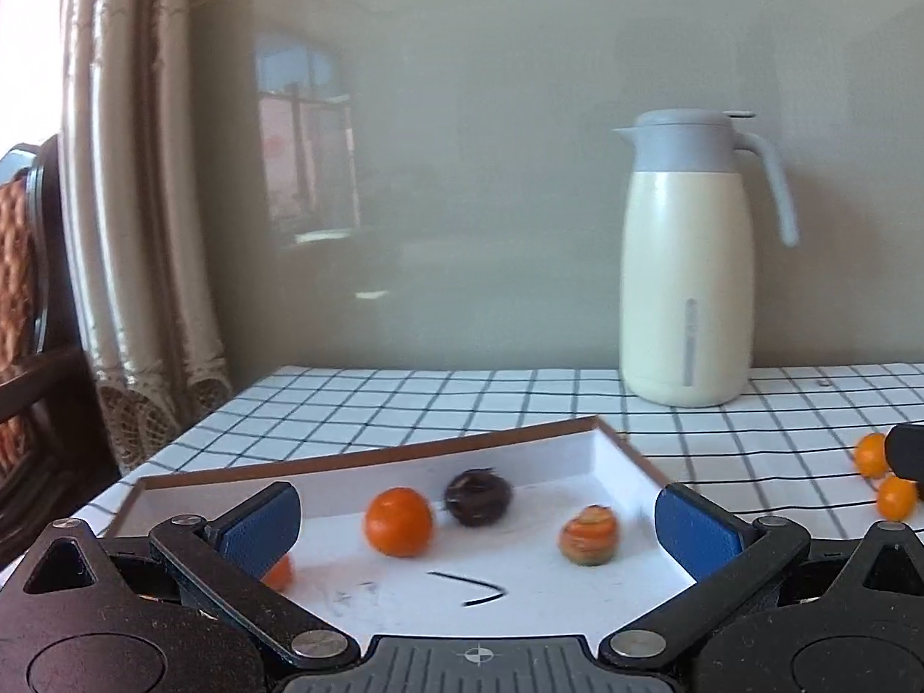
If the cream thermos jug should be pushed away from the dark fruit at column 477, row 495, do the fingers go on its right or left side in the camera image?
Left
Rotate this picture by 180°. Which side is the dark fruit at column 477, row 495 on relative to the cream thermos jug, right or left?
Right
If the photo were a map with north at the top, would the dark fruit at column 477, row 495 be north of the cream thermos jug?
No
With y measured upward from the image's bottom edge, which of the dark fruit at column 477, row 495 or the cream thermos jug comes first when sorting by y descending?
The cream thermos jug
